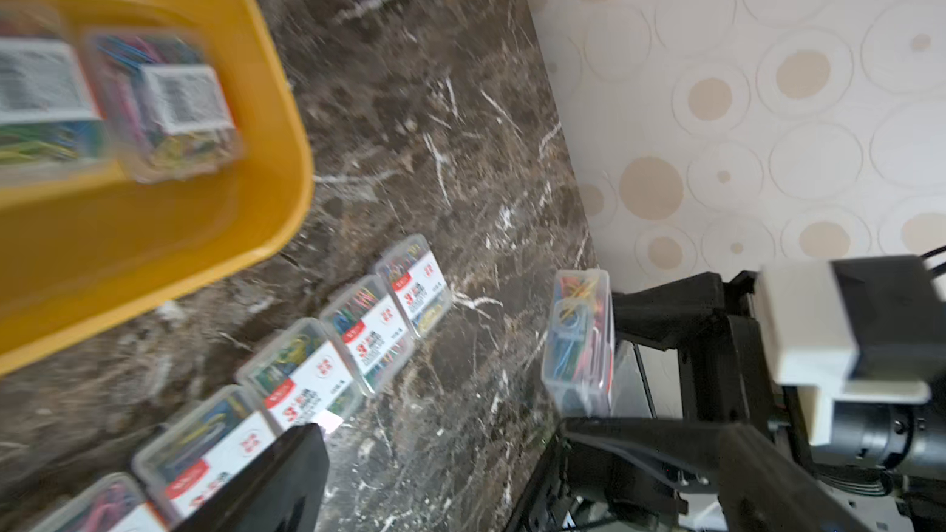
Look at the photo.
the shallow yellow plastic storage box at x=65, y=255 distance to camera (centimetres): 19.1
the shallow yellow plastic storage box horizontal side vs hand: left
